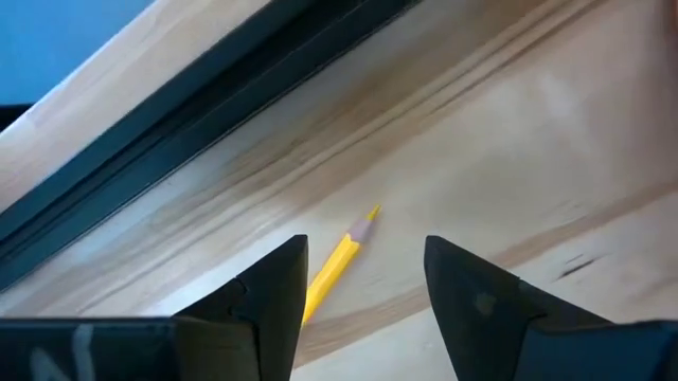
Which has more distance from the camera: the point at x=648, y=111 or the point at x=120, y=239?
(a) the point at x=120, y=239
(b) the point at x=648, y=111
(a)

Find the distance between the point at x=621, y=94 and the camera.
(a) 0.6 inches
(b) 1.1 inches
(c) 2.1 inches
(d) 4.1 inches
(d)

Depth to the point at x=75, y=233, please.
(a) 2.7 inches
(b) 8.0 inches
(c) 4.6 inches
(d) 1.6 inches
(c)

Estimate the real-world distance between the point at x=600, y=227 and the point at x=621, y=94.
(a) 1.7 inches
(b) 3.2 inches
(a)

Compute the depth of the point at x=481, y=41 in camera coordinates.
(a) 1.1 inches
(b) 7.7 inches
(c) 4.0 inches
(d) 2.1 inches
(c)

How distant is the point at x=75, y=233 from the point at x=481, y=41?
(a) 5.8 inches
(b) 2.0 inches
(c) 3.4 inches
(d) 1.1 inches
(a)

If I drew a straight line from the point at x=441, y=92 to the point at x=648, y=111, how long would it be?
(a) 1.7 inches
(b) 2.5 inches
(b)

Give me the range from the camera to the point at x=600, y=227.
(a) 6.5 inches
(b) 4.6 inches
(b)

